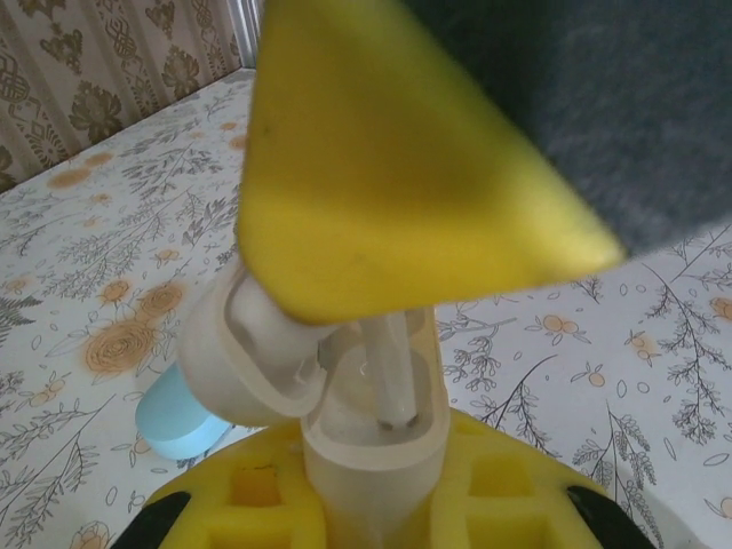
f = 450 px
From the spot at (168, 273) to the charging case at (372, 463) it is 309 millimetres.
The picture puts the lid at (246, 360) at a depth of 53 millimetres.
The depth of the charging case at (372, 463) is 54 millimetres.
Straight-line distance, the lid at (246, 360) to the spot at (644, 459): 220 millimetres.
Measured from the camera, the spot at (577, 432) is 215 millimetres away.
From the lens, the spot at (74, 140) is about 501 millimetres away.
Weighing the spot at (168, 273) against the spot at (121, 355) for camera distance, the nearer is the spot at (121, 355).
